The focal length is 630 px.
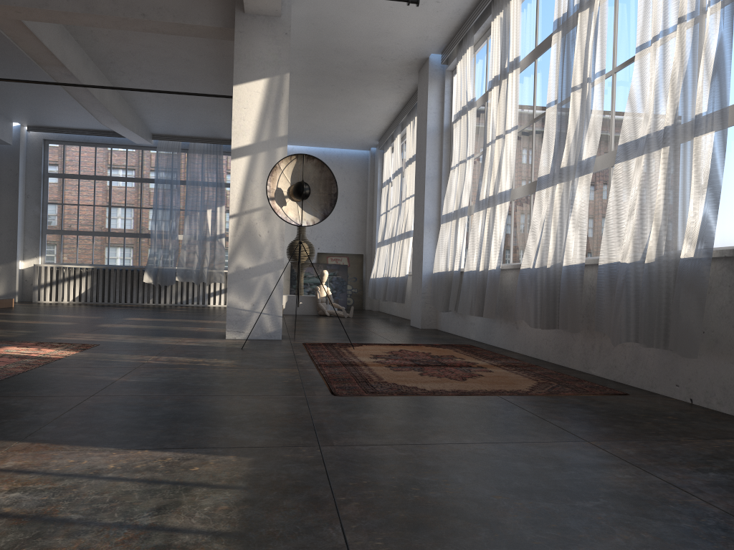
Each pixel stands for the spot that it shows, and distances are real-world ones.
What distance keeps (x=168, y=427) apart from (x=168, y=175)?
1342cm

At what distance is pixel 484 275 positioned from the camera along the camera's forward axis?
21.8 ft

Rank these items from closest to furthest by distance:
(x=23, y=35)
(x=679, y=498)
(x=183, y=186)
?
1. (x=679, y=498)
2. (x=23, y=35)
3. (x=183, y=186)

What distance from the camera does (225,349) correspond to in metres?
5.68

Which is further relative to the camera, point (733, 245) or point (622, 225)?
point (622, 225)

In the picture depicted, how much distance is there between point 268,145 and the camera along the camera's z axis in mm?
6803

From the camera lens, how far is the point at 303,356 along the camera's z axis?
17.4 ft

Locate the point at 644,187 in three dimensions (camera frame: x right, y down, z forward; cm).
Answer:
(154, -63, 390)

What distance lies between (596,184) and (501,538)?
3.95 m

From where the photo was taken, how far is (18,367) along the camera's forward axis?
422 cm

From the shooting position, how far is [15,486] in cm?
186

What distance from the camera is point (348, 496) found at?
73.0 inches

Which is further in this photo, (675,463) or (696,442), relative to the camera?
(696,442)

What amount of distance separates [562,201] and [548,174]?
1.80 ft

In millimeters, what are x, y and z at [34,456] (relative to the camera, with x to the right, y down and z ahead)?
(-1230, 574, 2170)

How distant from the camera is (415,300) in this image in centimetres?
968

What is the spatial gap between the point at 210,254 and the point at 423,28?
8.48 m

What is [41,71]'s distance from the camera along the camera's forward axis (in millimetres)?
10453

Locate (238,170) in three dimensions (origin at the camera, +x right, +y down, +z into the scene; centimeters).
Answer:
(-166, -126, 675)

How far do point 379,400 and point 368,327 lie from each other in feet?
19.0

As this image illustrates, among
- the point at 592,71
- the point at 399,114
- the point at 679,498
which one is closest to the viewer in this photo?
the point at 679,498

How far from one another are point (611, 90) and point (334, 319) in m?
7.18

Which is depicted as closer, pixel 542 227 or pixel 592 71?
pixel 592 71
